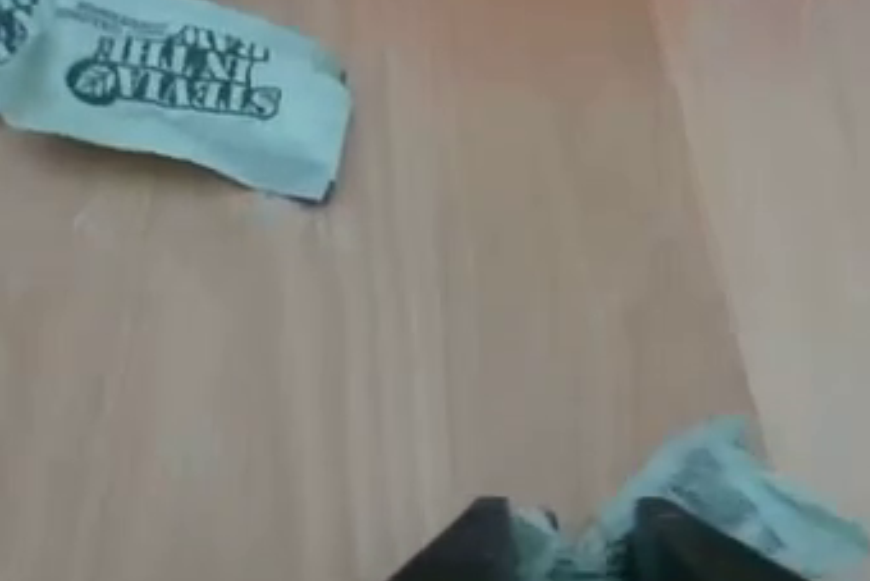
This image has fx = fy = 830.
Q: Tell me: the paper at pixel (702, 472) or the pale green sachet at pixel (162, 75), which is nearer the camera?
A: Between the pale green sachet at pixel (162, 75) and the paper at pixel (702, 472), the nearer to the camera turns out to be the paper.
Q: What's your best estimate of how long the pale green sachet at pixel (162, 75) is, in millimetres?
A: The longest visible dimension of the pale green sachet at pixel (162, 75) is 53 mm.
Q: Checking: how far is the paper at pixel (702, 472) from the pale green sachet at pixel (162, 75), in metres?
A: From the paper at pixel (702, 472) to the pale green sachet at pixel (162, 75) it is 0.109 m.
